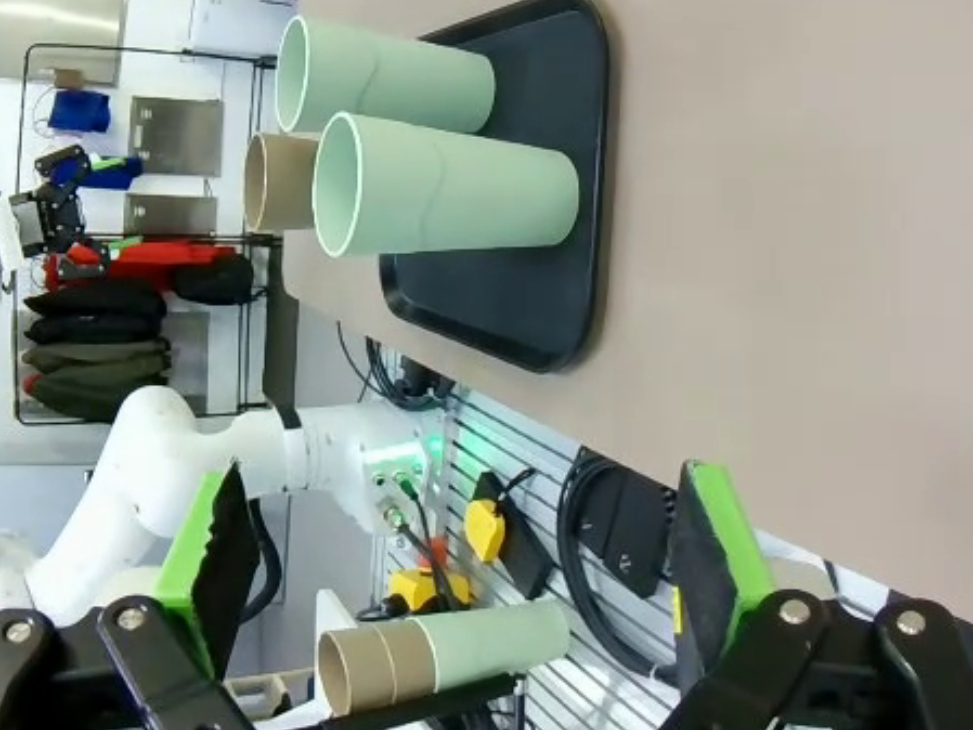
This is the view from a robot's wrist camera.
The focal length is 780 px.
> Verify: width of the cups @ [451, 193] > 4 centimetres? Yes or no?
yes
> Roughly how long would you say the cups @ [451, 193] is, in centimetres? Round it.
17
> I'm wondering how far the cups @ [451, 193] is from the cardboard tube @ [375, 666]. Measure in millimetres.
452
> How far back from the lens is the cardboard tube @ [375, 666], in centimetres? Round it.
65
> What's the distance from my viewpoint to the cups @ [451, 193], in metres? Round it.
0.46
